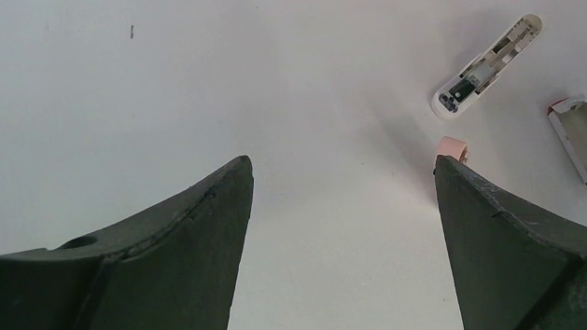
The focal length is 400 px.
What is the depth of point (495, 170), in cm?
32.5
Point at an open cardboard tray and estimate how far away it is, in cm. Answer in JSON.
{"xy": [585, 140], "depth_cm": 34.8}
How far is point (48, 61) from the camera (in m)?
0.298
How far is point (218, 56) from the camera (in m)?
0.324
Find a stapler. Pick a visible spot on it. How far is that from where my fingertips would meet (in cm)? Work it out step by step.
Where the fingertips would meet: at (343, 166), depth ≈ 14.9 cm
Stapler: at (491, 65), depth ≈ 34.0 cm
Ahead = object depth - fingertip depth = 34.0 - 14.9 = 19.1 cm
Right of the fingertips ≈ 12.2 cm
Down from the fingertips ≈ -6.3 cm
Distance = sqrt(ahead^2 + right^2 + down^2) = sqrt(19.1^2 + 12.2^2 + (-6.3)^2) = 23.5 cm
